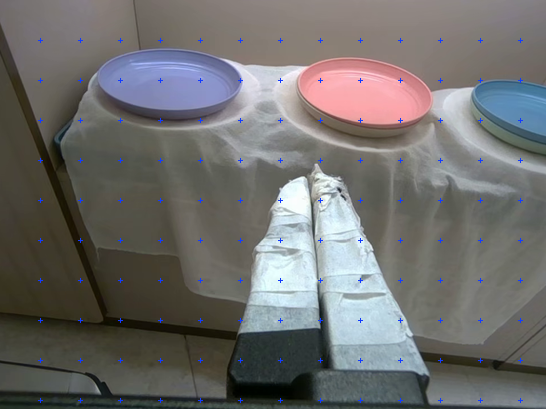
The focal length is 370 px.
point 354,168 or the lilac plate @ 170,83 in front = point 354,168
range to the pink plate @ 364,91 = 56.6 cm
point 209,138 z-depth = 46.9 cm
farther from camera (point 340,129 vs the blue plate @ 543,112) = the blue plate @ 543,112
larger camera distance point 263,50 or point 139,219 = point 263,50
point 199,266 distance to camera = 53.8 cm
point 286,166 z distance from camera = 47.8 cm
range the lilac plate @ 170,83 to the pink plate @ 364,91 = 29.5 cm
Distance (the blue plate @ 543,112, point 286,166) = 44.1 cm
